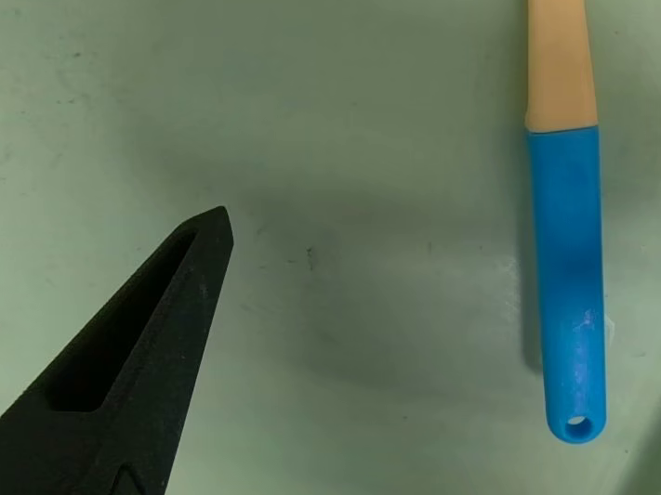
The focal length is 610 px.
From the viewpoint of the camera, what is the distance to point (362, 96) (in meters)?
0.137

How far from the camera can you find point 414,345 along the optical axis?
0.161m

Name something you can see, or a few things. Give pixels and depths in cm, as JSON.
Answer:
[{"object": "wooden spoon", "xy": [565, 198], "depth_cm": 12.3}]

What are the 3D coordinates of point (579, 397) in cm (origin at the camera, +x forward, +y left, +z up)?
(13.6, -5.9, -3.6)

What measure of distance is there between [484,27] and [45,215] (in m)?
0.118

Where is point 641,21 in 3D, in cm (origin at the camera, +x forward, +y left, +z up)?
(12.1, -6.6, 4.8)

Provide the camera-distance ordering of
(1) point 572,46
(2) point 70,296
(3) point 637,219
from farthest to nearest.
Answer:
(2) point 70,296 → (3) point 637,219 → (1) point 572,46

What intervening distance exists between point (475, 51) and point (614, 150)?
0.129 ft

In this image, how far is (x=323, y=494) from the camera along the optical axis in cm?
18.6

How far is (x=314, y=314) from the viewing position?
0.529 feet

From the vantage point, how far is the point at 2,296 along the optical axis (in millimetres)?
174

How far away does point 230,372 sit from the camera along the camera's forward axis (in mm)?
173

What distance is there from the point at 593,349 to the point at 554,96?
0.192ft

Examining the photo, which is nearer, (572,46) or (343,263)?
(572,46)

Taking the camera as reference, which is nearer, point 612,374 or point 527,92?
point 527,92

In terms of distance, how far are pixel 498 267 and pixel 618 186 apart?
0.114 feet

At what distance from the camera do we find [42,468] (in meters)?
0.069

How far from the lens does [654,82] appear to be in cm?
12.5
